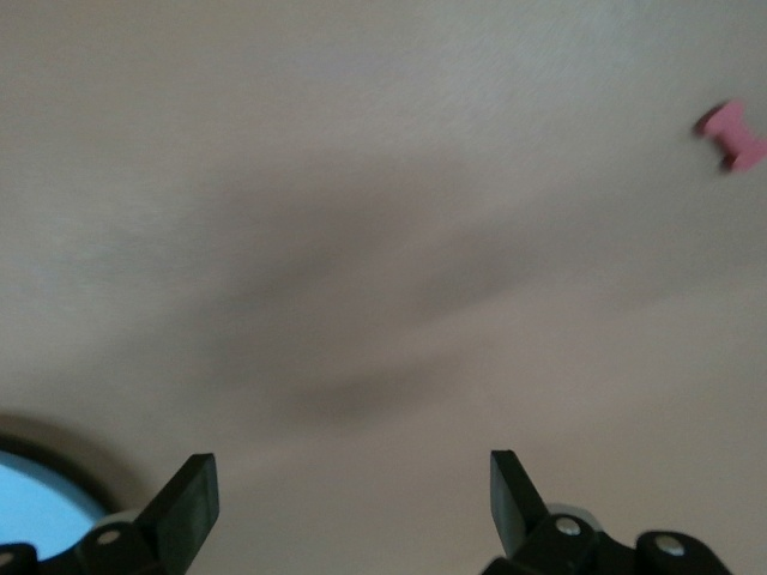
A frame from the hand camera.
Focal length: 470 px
left-right and up-down from the gripper axis to the red letter located at (734, 137): 7.1 inches to the right / 5.0 inches up
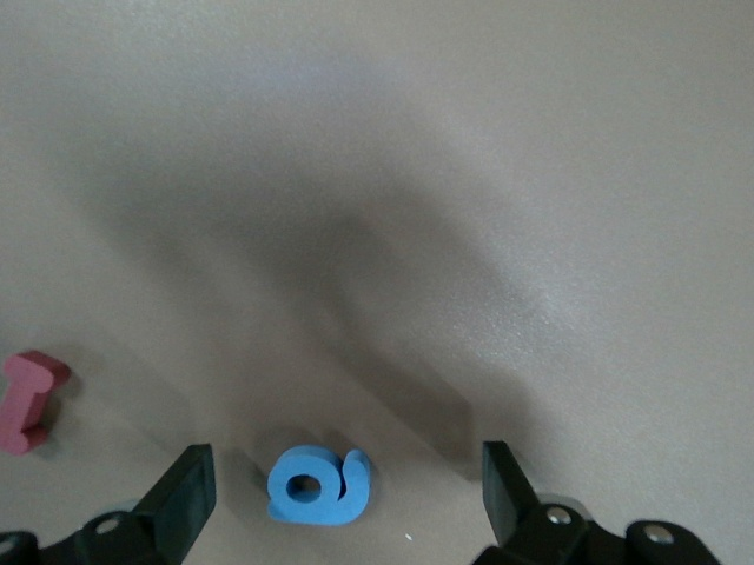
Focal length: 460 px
left-right and up-down from the gripper axis to the blue letter located at (318, 484): 0.4 inches to the left / 0.2 inches down
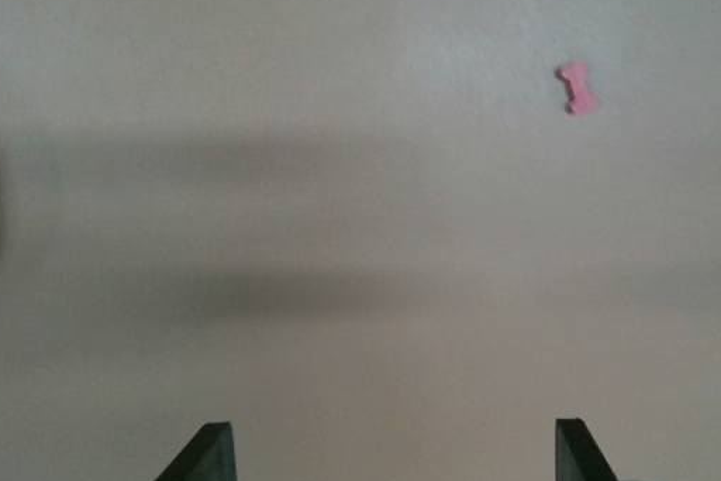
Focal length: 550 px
left-right and up-down from the gripper axis to the dark red letter: 4.2 inches to the right / 5.0 inches up
